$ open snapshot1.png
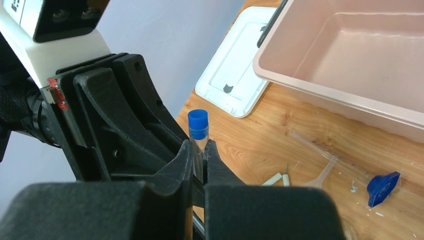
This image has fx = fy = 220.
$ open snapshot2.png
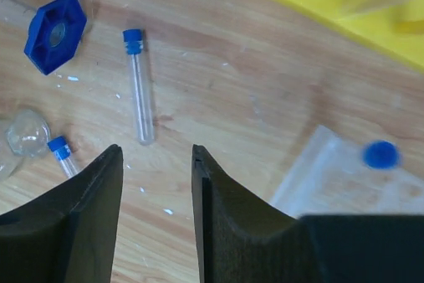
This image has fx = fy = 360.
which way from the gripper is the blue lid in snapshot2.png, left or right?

left

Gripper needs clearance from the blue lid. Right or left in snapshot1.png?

left

